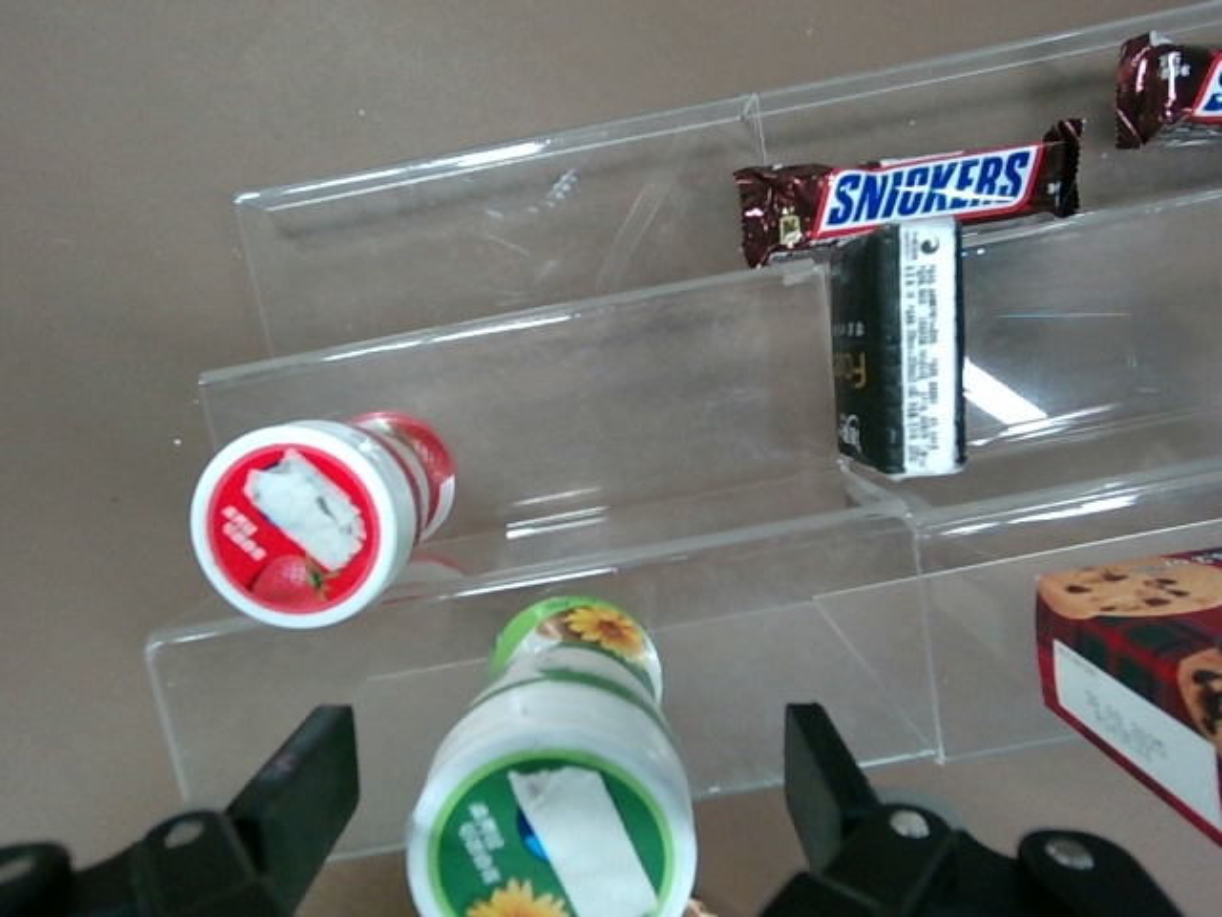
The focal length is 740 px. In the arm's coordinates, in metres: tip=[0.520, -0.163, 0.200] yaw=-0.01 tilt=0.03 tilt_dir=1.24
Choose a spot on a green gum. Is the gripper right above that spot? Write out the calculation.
Green gum: at (554, 795)
Spot straight below the gripper: (573, 712)
Gap right in the image ≈ -0.002 m
Gap up in the image ≈ -0.004 m
Image right, in the arm's axes = (cos(yaw), sin(yaw)) = (cos(-0.01), sin(-0.01)) = (1.000, -0.010)
Image up, in the arm's axes = (-sin(yaw), cos(yaw)) = (0.010, 1.000)
Move = gap right × image right + gap up × image up = -0.002 × (1.000, -0.010) + (-0.004) × (0.010, 1.000) = (-0.002, -0.004) m
Target = tip + move = (0.520, -0.163) + (-0.002, -0.004) = (0.518, -0.167) m
Length of the move = √((-0.002)² + (-0.004)²) = 0.004 m
Lined up (within 0.02 m)? 0.004 < 0.02, so yes
